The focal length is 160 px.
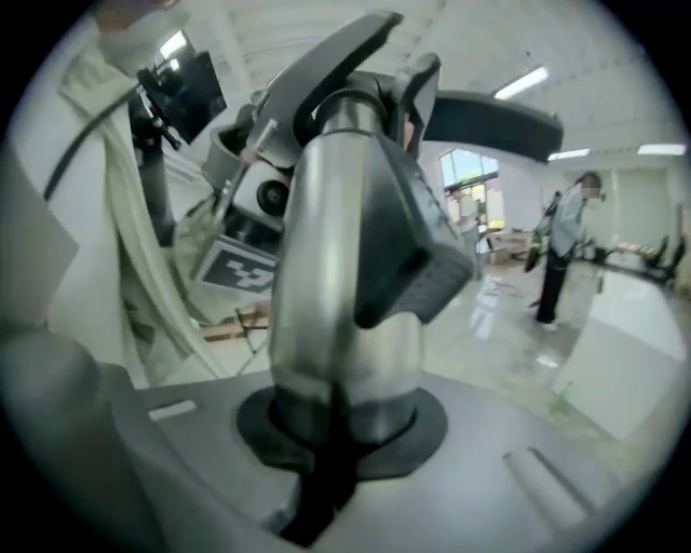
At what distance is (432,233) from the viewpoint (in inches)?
3.66
